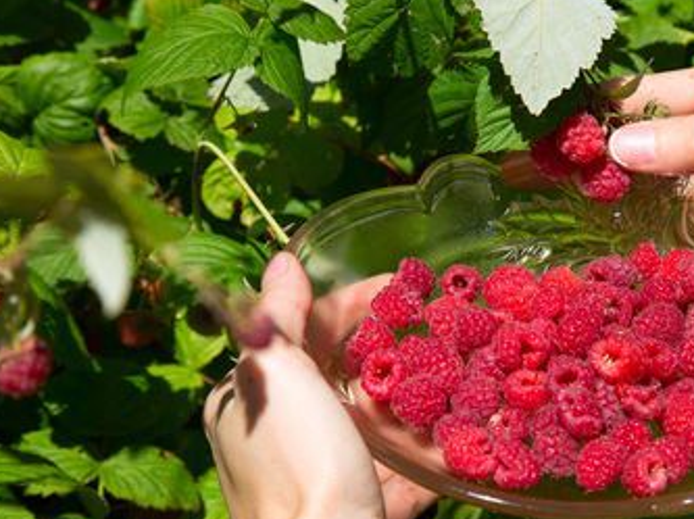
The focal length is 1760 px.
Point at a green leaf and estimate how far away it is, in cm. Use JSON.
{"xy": [192, 48], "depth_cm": 70.1}
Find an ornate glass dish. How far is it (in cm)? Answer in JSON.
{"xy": [590, 232], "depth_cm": 78.4}
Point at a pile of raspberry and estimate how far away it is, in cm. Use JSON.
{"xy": [567, 367], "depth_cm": 71.8}
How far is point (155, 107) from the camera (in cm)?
80.7
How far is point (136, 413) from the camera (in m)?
0.756
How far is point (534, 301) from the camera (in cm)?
74.3
